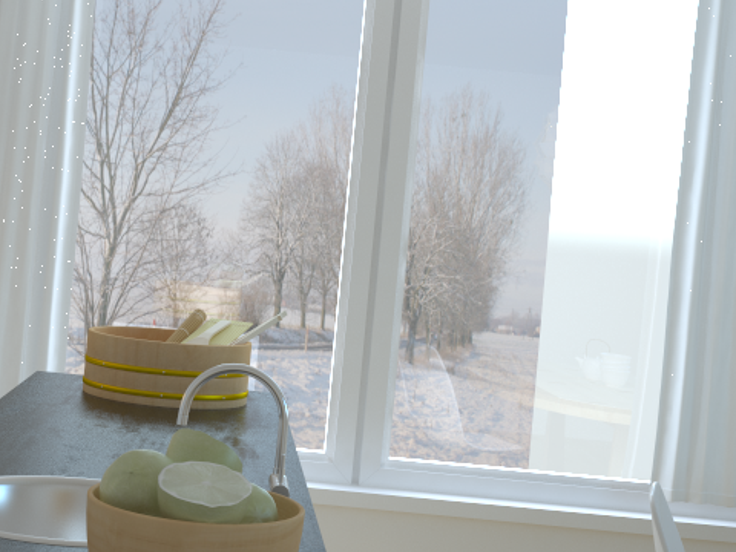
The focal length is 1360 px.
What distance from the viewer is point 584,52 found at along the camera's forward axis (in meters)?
4.55

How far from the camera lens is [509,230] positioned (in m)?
4.54

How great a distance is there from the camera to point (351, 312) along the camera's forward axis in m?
4.47

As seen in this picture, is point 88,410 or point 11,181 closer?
point 88,410

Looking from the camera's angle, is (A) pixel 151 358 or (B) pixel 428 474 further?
(B) pixel 428 474

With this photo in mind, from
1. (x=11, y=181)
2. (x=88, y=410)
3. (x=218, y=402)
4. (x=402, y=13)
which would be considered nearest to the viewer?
(x=88, y=410)

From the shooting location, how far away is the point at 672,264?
4.48 m

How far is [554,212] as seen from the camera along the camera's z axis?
14.9ft

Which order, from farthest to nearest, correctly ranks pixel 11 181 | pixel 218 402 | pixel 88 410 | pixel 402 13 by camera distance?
pixel 402 13 > pixel 11 181 > pixel 218 402 > pixel 88 410

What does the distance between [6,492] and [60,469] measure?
0.14 m

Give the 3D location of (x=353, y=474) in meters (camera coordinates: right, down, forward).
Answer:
(-0.05, 0.65, 4.54)

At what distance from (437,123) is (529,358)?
83 centimetres

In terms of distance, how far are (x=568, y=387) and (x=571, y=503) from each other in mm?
375

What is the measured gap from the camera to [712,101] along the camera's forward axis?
4423 mm

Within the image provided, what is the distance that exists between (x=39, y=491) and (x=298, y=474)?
0.47 meters

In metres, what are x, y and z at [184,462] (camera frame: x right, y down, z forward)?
(-0.17, 0.17, 1.25)

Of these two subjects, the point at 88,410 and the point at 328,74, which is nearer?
the point at 88,410

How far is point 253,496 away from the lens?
50.0 inches

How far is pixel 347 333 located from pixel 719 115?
1392mm

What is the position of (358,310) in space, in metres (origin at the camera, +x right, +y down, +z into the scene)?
(-0.03, 0.11, 4.47)

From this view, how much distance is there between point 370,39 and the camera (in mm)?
4459

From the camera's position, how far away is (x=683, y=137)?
4.59 meters

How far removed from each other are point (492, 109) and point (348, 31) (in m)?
0.54
